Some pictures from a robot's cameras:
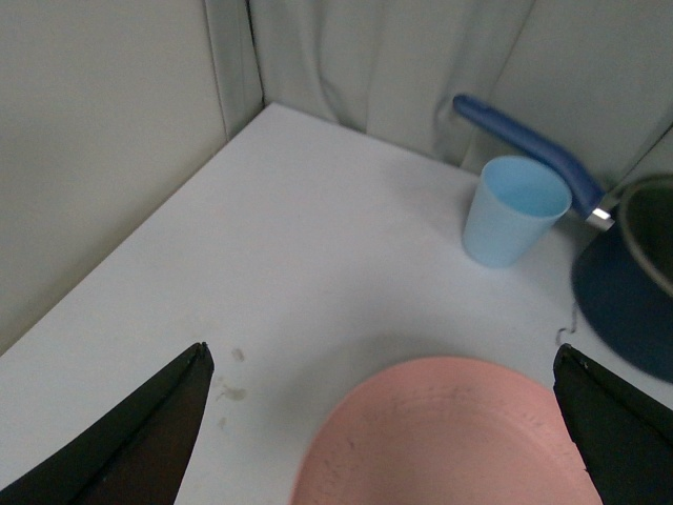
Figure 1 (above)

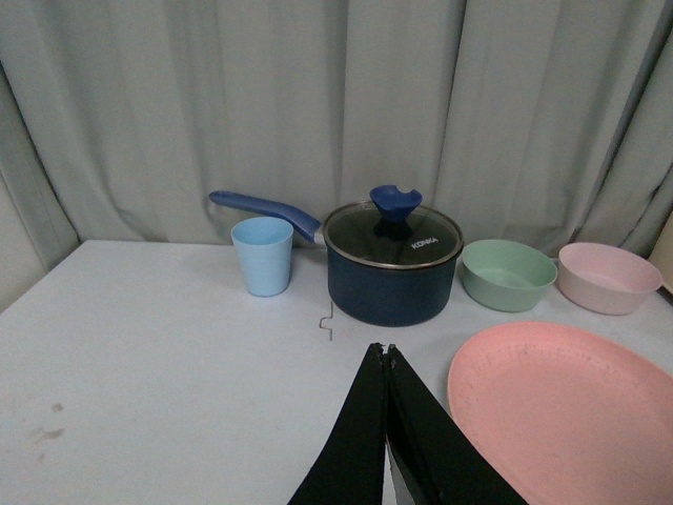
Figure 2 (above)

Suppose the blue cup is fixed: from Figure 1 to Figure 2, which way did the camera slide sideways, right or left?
right
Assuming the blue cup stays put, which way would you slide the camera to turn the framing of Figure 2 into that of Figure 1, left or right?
left
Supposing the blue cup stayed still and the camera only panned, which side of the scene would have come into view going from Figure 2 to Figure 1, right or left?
left
